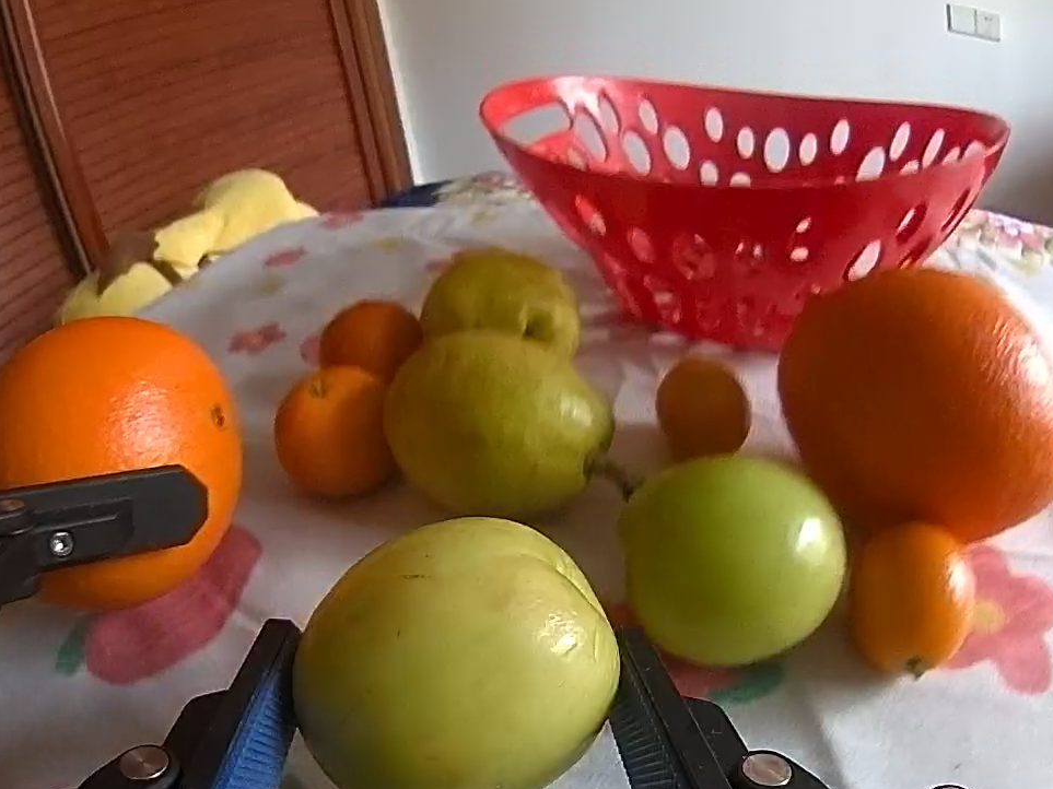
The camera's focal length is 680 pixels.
Question: Is the pear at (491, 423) thinner than 2.7 centimetres in width? (yes/no)
Answer: No

Question: Would the red basket at (716, 207) have to shift to the right or to the left to be centred horizontally in the shot?
Answer: Left

Question: In the image, to move the apple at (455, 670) to the pear, is the direction down or up?
Answer: Up

Question: Relative to the red basket at (716, 207), which way is the pear in the photo: right or left?
Answer: Left

Question: Which side of the image would the red basket at (716, 207) move toward on its way to the apple, the left or the right?
Answer: Left

Question: Ignoring horizontal offset, is the red basket at (716, 207) down or up from the apple in the frame?
Answer: Up

